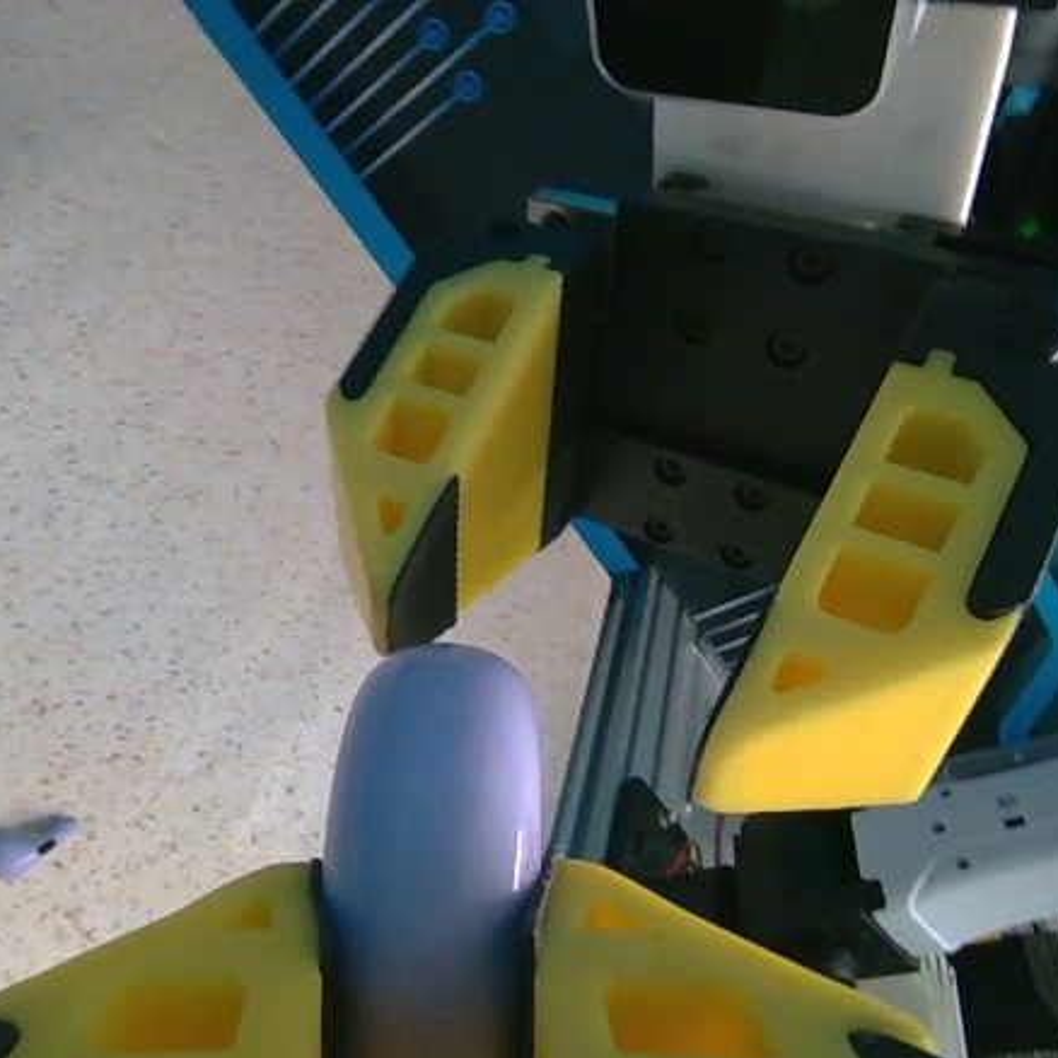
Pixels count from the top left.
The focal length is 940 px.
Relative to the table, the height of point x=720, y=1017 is 10.0 inches.
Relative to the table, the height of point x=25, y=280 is 0.0 inches.
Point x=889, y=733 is 10.2 inches above the table.
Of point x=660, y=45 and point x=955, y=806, point x=660, y=45 is higher.
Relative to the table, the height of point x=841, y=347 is 10.5 inches.
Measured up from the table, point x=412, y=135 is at 1.6 inches.
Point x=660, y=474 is 8.9 inches above the table.
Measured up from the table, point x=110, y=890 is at 0.0 inches.
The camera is 11.3 inches above the table.
